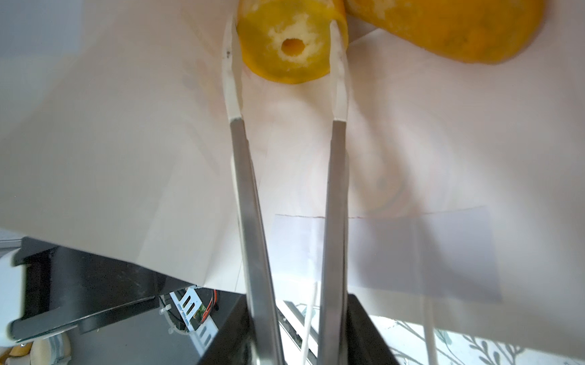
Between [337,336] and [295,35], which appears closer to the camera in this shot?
[337,336]

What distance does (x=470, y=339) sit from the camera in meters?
0.158

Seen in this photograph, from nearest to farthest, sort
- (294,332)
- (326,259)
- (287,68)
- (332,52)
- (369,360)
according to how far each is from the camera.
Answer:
(369,360) → (326,259) → (332,52) → (287,68) → (294,332)

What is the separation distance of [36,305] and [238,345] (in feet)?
0.613

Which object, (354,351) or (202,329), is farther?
(202,329)

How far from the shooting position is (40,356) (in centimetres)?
41.0

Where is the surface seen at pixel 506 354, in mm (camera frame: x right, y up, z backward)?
(143, -107, -148)

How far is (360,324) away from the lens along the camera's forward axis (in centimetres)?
7.4

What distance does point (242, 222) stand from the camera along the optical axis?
89 millimetres

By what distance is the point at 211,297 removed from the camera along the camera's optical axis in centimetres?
26.7

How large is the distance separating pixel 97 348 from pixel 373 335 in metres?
0.529

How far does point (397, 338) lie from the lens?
18.0 cm

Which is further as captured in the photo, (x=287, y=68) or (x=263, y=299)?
(x=287, y=68)

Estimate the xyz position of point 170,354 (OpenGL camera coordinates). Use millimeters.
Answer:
(-161, -213, -307)

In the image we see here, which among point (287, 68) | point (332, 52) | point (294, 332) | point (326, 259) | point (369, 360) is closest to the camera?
point (369, 360)

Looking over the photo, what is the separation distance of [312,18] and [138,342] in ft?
1.468

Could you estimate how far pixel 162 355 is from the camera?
314 millimetres

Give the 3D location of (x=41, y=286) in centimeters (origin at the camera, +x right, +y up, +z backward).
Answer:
(-17.9, -7.0, -16.8)

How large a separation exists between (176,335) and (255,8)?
35.8cm

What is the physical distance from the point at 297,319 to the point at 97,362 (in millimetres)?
401

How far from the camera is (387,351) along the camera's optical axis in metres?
0.066

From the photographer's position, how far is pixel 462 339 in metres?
0.160
